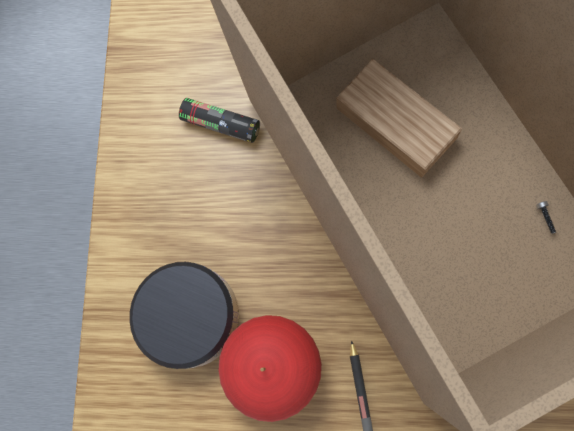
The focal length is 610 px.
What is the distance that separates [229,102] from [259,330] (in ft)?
0.719

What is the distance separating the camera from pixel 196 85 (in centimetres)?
56.3

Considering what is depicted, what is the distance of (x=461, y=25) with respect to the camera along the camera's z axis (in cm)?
53.4

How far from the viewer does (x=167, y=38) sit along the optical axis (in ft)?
1.888

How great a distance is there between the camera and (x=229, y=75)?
56.2 cm

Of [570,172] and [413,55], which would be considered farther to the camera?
[413,55]

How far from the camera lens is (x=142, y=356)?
0.515m

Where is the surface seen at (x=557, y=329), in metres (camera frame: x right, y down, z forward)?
(0.191, 0.080, 0.431)

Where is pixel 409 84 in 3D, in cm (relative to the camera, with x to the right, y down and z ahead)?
(10.8, -11.6, 54.0)

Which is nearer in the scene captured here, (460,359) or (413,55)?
(460,359)

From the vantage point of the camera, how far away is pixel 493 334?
489 mm

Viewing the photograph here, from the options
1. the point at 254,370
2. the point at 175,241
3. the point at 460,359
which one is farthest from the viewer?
the point at 175,241

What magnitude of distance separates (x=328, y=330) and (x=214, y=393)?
0.355ft

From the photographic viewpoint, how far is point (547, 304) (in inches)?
19.29

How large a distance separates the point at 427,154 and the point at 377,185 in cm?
5.2

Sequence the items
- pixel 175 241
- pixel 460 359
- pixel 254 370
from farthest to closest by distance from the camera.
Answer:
pixel 175 241
pixel 460 359
pixel 254 370

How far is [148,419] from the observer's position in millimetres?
504

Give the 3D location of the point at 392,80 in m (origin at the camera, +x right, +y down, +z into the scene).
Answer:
(0.089, -0.113, 0.513)

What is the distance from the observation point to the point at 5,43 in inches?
63.77

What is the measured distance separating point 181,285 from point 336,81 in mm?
226

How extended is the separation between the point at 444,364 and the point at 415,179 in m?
0.263

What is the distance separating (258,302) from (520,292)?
21.5cm
